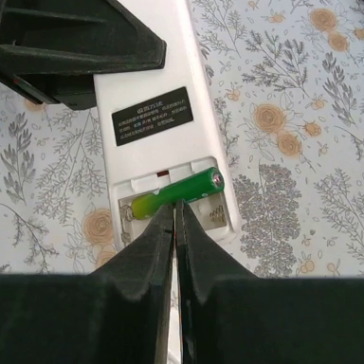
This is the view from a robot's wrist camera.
Prompt: What's the 3D distance the black label at pixel (152, 115) to the remote control at pixel (149, 149)? Answer in centimeters. Just the number.
Response: 1.5

Prompt: Whats the length of the black label at pixel (152, 115)
Answer in centimeters. Just the number.
Response: 3.6

Prompt: Find the depth of the remote control at pixel (149, 149). Answer in centimeters. Just the number.
Response: 16.0

